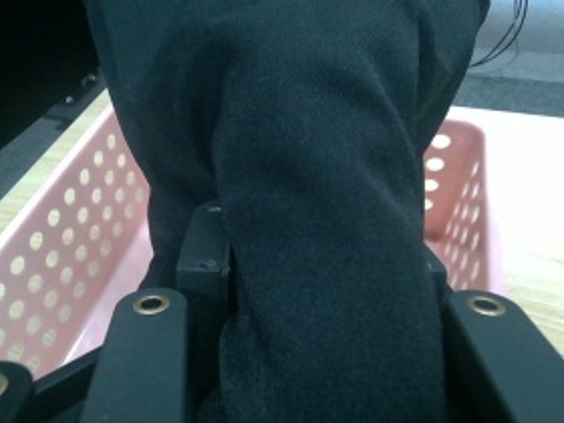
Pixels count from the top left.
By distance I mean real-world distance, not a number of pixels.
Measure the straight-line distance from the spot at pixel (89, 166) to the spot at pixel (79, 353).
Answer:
10.5 centimetres
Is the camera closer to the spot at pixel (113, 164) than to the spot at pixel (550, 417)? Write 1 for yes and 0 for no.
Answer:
0
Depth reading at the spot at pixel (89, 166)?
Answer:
23.6 centimetres
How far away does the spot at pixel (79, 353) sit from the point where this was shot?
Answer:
24.0 centimetres
